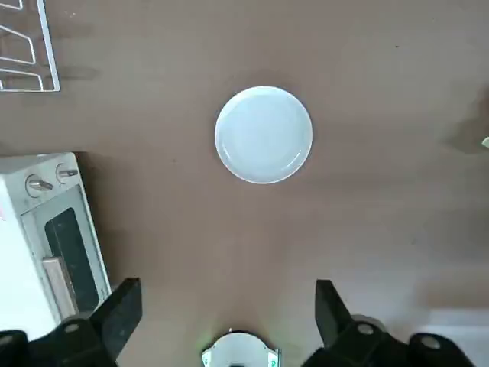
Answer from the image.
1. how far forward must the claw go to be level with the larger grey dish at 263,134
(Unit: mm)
430
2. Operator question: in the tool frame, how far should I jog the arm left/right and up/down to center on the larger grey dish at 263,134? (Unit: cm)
right 3.6; up 10.0
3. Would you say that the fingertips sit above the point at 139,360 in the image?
yes
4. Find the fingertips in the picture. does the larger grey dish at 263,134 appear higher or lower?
higher
